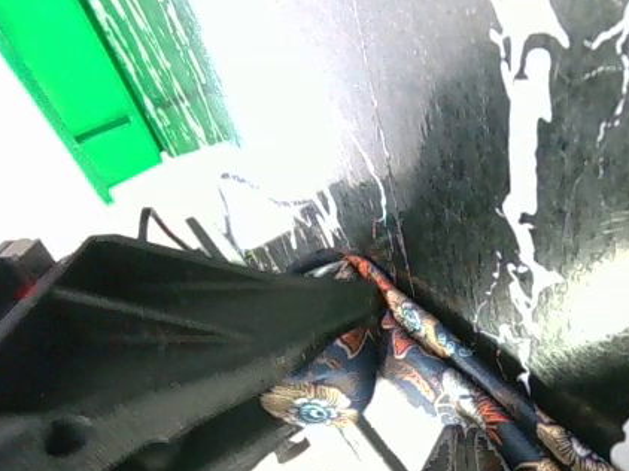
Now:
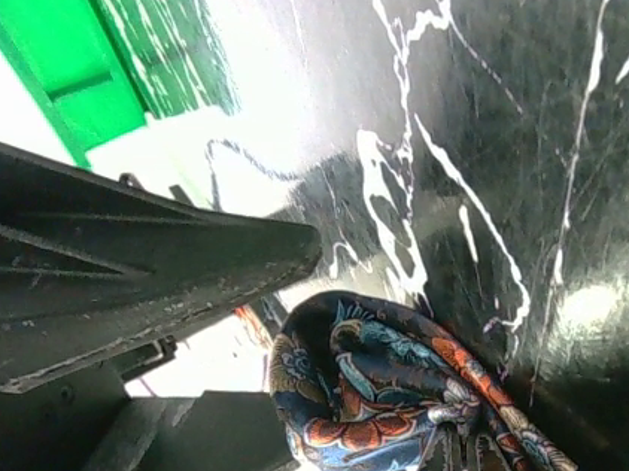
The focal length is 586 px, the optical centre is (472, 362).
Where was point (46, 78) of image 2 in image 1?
[73, 123]
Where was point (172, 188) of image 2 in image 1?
[188, 220]
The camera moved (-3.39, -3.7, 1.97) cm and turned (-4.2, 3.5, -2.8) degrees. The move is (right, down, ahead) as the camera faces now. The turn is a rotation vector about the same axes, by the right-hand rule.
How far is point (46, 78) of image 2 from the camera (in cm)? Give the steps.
In image 1: (73, 123)
Lens distortion: small
Corrected for the turn = (73, 123) rotated by (4.2, -3.5, 2.8) degrees = (17, 37)
Disparity in y = 37 - 78 = -41 px
Pixels from centre = 37 - 362 = -325 px
Depth = (focal length · move down - pixels from centre · move ahead) / disparity = (586 · (-3.7) - (-325) · 1.97) / (-41) = (-2168.2 - (-640.25)) / (-41) = -1527.95 / (-41) = 37.3 cm
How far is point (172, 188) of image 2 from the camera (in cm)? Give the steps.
In image 1: (188, 220)
Lens distortion: small
Corrected for the turn = (188, 220) rotated by (4.2, -3.5, 2.8) degrees = (144, 153)
Disparity in y = 153 - 188 = -35 px
Pixels from centre = 153 - 362 = -209 px
Depth = (focal length · move down - pixels from centre · move ahead) / disparity = (586 · (-3.7) - (-209) · 1.97) / (-35) = (-2168.2 - (-411.73)) / (-35) = -1756.47 / (-35) = 50.2 cm
